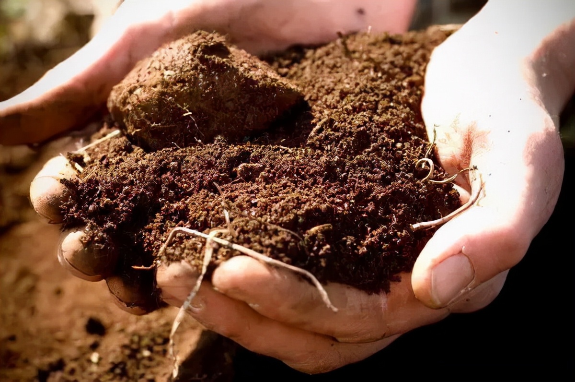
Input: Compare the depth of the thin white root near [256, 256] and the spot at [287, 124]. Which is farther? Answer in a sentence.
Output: Of the two, the thin white root near [256, 256] and the spot at [287, 124], the farther is the spot at [287, 124].
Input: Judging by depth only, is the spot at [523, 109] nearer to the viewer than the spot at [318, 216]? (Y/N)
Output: N
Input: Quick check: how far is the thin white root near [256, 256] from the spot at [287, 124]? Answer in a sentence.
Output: The thin white root near [256, 256] and the spot at [287, 124] are 7.7 cm apart.
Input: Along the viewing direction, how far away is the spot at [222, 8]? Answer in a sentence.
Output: The z-distance from the camera to the spot at [222, 8] is 29.0 cm.
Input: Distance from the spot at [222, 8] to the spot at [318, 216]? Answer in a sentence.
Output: Between the spot at [318, 216] and the spot at [222, 8], the distance is 13.9 cm.
